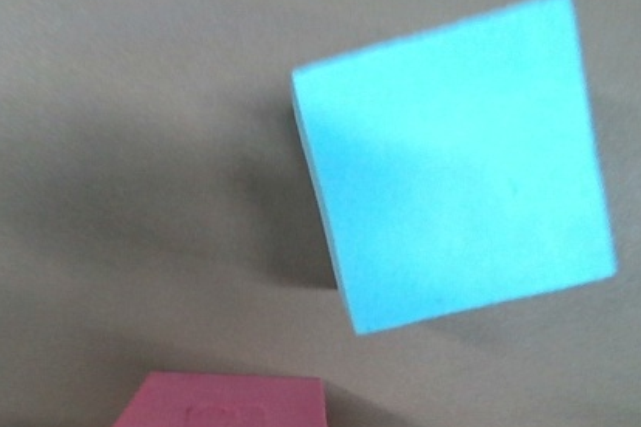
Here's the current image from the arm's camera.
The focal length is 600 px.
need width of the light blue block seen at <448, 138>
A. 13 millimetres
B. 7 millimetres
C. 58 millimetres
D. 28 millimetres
C

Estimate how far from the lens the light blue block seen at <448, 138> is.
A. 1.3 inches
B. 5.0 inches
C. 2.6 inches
B

